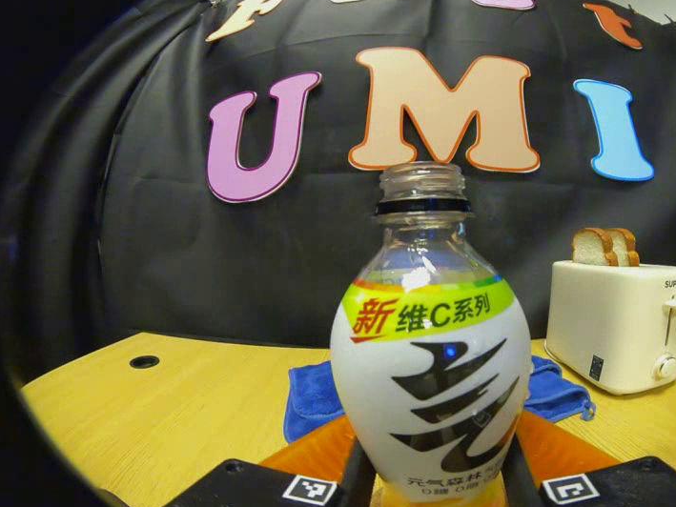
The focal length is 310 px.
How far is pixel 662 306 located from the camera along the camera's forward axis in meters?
0.16

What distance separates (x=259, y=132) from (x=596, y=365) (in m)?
0.70

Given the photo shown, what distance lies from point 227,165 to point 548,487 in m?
0.68

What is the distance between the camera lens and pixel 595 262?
262mm

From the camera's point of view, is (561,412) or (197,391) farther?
(197,391)

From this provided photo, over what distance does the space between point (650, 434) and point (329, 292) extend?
0.52 meters

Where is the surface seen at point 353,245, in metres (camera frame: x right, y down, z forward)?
(0.026, -0.016, 0.522)

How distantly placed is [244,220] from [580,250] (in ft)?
1.85

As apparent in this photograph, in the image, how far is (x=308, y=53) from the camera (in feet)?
1.75

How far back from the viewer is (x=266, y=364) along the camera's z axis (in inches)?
16.71

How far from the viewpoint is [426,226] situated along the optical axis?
0.275ft

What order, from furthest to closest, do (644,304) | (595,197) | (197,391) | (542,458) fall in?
(595,197) > (197,391) > (644,304) > (542,458)

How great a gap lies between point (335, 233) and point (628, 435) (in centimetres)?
51.7

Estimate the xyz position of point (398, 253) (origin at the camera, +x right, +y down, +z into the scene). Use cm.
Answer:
(1.6, 0.0, 8.3)

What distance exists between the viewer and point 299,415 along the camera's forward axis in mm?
248

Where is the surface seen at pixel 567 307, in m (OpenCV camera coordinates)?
(0.282, 0.077, 0.295)

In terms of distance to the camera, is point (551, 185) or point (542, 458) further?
point (551, 185)

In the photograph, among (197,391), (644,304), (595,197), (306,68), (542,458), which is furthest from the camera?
(306,68)

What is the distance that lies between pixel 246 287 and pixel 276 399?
0.31 metres

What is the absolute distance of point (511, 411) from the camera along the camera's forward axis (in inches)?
2.58

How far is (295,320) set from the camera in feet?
1.84

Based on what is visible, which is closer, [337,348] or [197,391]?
[337,348]

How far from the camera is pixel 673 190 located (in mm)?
342
